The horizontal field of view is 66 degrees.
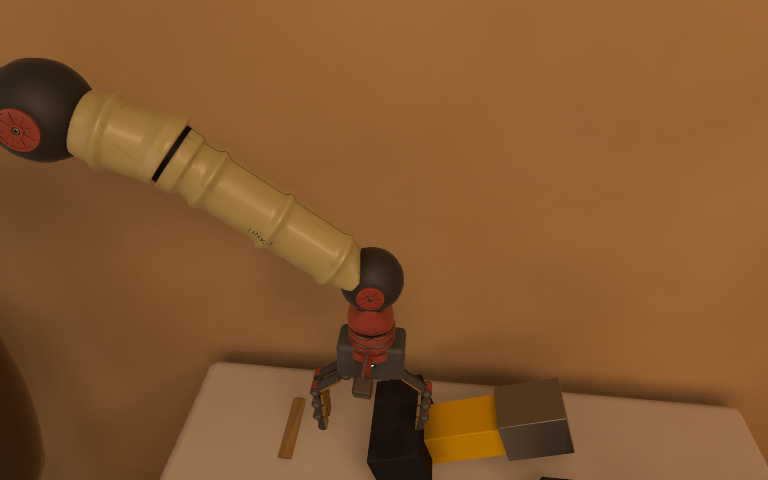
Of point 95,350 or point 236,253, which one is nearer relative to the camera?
point 236,253

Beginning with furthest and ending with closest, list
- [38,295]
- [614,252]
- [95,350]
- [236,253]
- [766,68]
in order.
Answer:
[95,350], [38,295], [236,253], [614,252], [766,68]

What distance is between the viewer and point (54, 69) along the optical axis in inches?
23.96

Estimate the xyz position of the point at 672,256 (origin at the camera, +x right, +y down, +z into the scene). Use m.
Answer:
(0.479, 0.027, 0.983)

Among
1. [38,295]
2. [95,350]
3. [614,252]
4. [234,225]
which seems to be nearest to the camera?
[234,225]

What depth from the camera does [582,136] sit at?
34.62 inches

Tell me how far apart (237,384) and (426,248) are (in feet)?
1.478

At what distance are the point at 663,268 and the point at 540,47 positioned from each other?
444 mm

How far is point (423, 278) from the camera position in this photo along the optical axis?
105.3 cm

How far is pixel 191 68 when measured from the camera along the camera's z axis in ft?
2.863

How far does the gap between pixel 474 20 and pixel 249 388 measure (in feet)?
2.489

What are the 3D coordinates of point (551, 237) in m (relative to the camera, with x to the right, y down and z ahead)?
(0.278, -0.004, 0.982)

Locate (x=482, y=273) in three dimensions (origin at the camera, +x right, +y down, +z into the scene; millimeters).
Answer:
(172, 59, 1035)

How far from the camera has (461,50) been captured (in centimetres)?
82.4

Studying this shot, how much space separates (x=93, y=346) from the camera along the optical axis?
4.019 feet

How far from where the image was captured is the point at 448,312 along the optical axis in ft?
3.582

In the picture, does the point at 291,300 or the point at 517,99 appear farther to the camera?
the point at 291,300

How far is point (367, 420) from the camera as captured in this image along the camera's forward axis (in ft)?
3.497

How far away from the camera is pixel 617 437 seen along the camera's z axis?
3.458 feet

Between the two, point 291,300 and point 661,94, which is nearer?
point 661,94

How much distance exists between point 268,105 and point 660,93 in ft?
1.861

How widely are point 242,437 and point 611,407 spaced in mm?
678

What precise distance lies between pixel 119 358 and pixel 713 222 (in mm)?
1151
